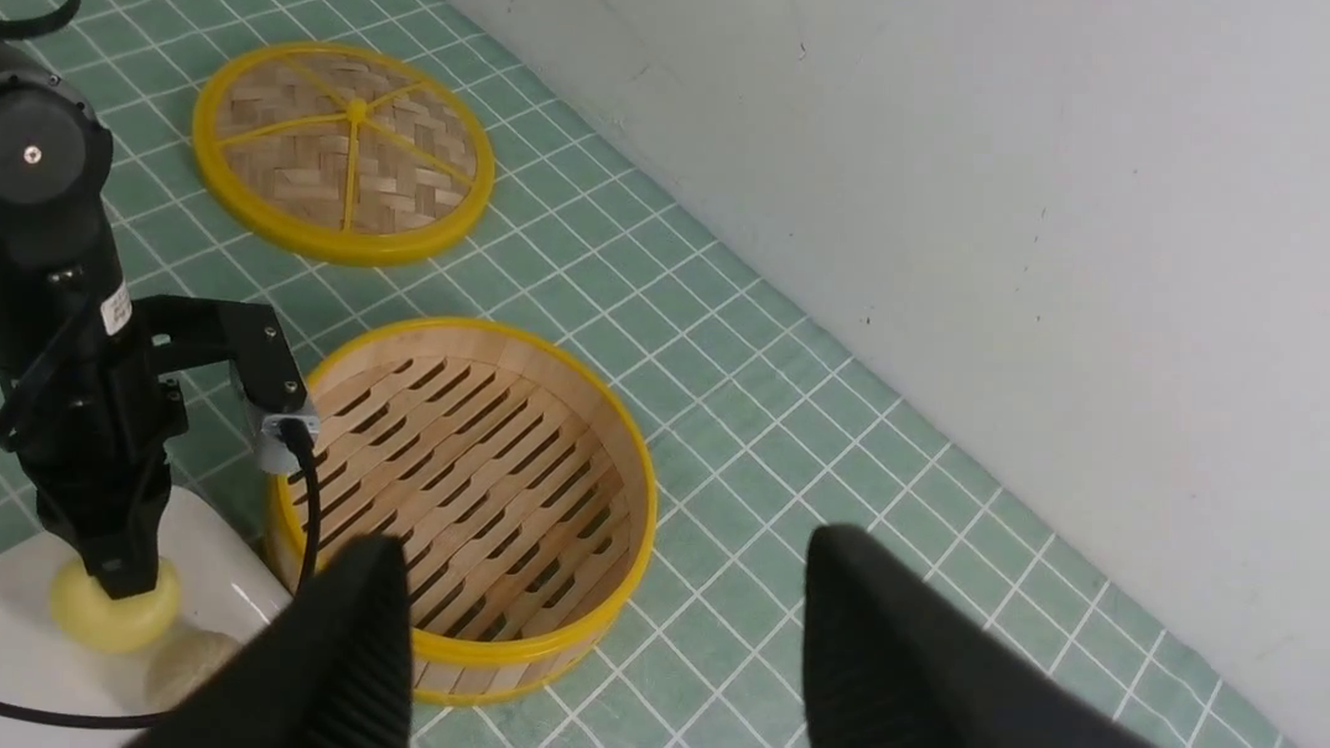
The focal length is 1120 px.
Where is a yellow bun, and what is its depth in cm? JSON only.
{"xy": [110, 626], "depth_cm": 53.9}
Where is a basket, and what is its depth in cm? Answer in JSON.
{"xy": [479, 440], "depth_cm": 70.4}
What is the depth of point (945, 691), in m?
0.082
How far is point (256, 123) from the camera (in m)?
0.846
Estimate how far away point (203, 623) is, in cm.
60.2
